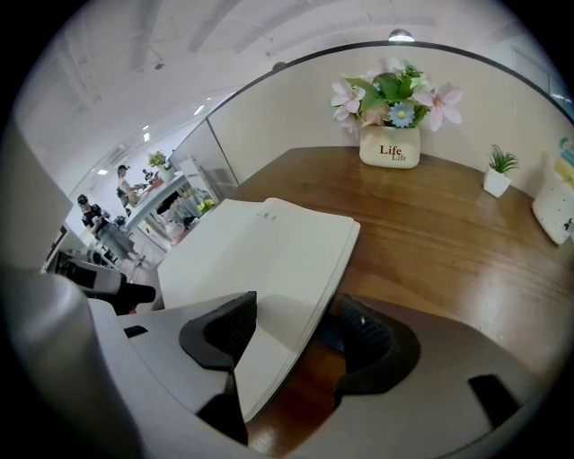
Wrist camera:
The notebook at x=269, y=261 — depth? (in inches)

5.2

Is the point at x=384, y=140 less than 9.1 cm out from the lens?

No

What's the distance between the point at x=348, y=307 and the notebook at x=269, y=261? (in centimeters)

8.3

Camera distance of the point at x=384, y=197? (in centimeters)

16.0

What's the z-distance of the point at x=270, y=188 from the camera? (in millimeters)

269

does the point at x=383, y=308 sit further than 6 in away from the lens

No

